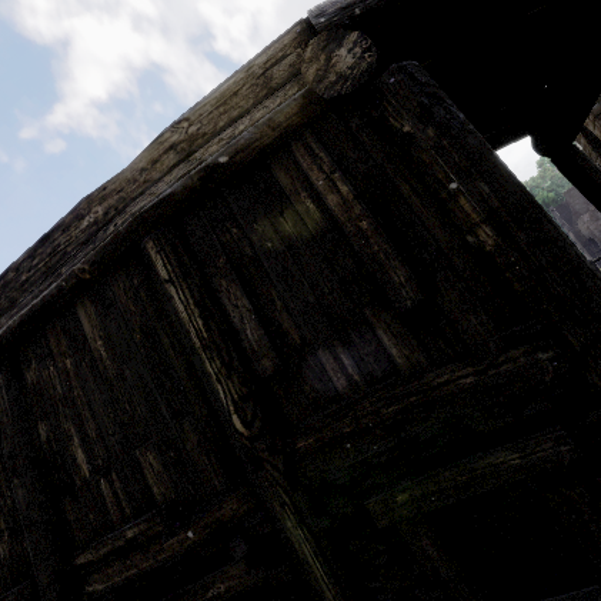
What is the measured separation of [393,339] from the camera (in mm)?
3252

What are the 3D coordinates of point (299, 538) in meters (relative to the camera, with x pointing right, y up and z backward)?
(-0.01, -1.71, -3.35)

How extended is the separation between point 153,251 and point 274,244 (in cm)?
112

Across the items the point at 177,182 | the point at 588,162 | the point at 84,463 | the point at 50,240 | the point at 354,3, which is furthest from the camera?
the point at 588,162

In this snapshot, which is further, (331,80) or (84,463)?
(84,463)

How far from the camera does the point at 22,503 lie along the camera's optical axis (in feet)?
14.5

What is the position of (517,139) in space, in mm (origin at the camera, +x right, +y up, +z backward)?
(3499, 2609, -7178)

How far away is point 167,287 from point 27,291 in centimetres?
187

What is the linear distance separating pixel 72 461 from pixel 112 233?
7.06 ft

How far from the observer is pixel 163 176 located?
4.16 meters

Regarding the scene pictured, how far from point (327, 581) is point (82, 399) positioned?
270 centimetres

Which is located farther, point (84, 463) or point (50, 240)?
point (50, 240)

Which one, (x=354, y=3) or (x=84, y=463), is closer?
(x=354, y=3)

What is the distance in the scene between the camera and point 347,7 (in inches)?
132

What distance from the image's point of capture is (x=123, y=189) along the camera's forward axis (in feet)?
14.2

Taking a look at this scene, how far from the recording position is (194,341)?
377 cm

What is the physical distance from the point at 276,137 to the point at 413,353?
6.52 ft

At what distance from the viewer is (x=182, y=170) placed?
4.01 m

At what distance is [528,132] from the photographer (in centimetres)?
708

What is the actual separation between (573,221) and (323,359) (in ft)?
193

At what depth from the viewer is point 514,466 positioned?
2832 millimetres

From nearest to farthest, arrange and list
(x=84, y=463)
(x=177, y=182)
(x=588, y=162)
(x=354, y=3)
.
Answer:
(x=354, y=3)
(x=177, y=182)
(x=84, y=463)
(x=588, y=162)

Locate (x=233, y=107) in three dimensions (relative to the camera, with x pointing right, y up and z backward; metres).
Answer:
(-0.57, 1.65, -3.87)
